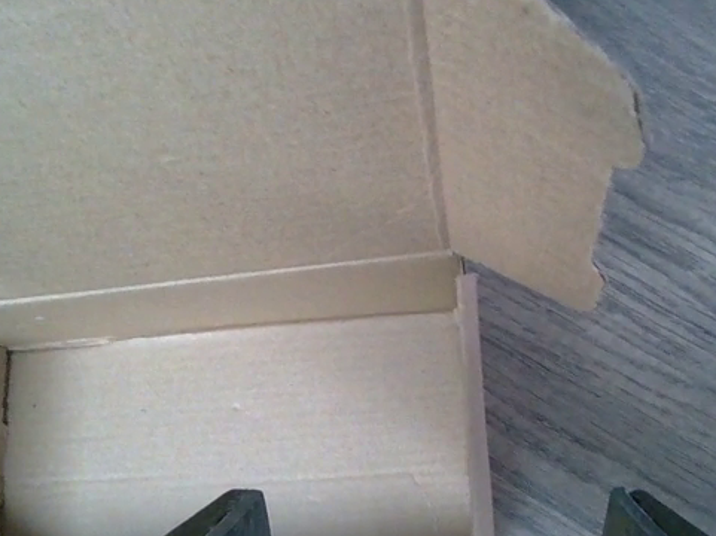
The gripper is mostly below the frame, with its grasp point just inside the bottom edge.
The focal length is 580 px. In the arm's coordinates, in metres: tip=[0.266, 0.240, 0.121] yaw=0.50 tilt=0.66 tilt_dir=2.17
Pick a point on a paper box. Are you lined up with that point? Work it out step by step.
Paper box: pixel (232, 168)
Going straight down, the gripper lands at: (459, 483)
Gap right in the image ~ -0.045 m
Gap up in the image ~ 0.071 m
Image right, in the arm's axes = (cos(yaw), sin(yaw)) = (cos(0.50), sin(0.50)) = (0.878, 0.479)
Image up, in the arm's axes = (-sin(yaw), cos(yaw)) = (-0.479, 0.878)
Move = gap right * image right + gap up * image up = -0.045 * (0.878, 0.479) + 0.071 * (-0.479, 0.878) = (-0.074, 0.041) m
Goal = tip + move = (0.266, 0.240) + (-0.074, 0.041) = (0.192, 0.281) m
Length of the move = sqrt((-0.074)**2 + 0.041**2) = 0.085 m
Lined up (within 0.02 m)? 0.085 >= 0.02, so no
